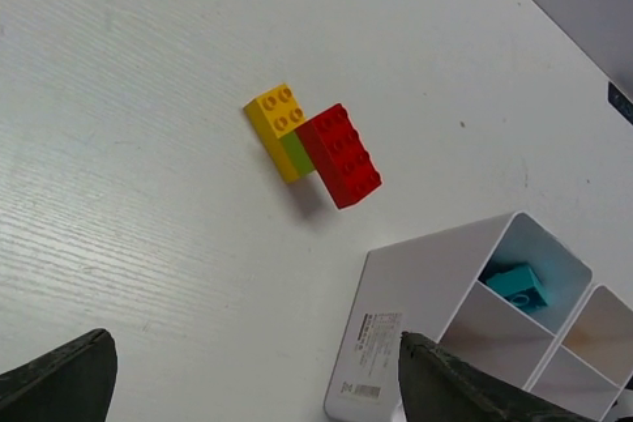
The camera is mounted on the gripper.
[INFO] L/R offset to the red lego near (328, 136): right 4.0 centimetres
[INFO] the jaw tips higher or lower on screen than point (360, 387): higher
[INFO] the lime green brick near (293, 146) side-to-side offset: right 1.7 centimetres
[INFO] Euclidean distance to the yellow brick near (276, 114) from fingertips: 25.5 centimetres
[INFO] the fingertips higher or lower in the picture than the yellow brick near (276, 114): lower
